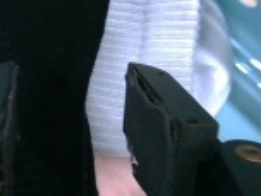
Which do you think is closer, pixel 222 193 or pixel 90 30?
pixel 222 193

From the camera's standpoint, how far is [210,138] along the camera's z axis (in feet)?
0.25

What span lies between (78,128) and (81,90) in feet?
0.04

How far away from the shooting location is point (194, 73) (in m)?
0.16

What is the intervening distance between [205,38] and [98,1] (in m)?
0.06

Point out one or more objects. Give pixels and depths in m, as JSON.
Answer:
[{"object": "white ribbed sock", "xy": [151, 26], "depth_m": 0.142}]

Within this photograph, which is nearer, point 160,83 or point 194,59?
point 160,83

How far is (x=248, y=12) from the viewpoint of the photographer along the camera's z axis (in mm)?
159

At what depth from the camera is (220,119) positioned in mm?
173

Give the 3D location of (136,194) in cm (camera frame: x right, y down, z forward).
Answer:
(0.1, 3.8, 15.3)

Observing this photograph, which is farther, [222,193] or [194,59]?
[194,59]

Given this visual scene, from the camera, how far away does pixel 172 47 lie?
0.14 meters

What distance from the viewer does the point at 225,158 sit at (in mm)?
73

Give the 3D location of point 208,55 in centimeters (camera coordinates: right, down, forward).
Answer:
(2.9, -1.7, 15.7)

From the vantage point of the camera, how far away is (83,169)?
4.73 inches

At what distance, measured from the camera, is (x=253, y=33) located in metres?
0.17

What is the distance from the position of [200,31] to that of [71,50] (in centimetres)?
6.0
